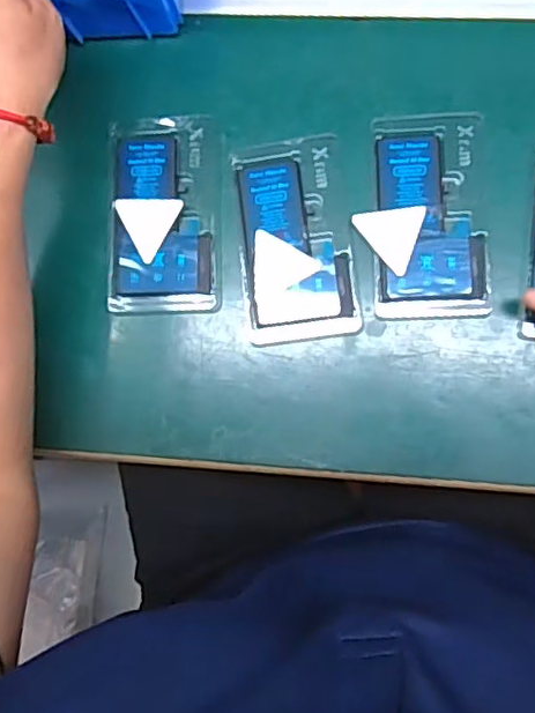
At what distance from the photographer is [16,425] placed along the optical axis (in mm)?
398

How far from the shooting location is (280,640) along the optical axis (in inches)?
11.62

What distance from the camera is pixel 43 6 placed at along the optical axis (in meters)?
0.364

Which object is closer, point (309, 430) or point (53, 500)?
point (309, 430)

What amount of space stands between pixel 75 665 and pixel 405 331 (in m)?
0.249

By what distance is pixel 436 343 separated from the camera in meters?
0.409

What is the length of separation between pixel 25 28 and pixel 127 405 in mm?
223

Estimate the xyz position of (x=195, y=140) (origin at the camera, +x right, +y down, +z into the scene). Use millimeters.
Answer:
(-45, -140, 432)

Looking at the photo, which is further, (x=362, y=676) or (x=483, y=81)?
(x=483, y=81)

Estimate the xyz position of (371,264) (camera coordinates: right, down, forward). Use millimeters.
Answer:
(66, -58, 413)

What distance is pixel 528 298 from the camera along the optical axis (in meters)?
0.370

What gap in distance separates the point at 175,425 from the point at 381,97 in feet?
0.809

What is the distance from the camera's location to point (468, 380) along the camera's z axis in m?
0.405

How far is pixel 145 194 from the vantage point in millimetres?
436

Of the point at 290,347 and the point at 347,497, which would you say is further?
the point at 347,497

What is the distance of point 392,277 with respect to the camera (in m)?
0.409

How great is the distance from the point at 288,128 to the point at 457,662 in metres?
0.315

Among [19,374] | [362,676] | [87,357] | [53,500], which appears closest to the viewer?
[362,676]

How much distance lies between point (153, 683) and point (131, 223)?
27.0 centimetres

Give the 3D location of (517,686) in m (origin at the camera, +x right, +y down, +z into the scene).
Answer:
(0.097, 0.127, 0.259)

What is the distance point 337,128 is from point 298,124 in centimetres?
2.6

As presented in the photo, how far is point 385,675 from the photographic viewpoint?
0.872 ft

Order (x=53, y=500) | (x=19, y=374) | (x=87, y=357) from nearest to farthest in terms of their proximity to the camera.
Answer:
(x=19, y=374), (x=87, y=357), (x=53, y=500)
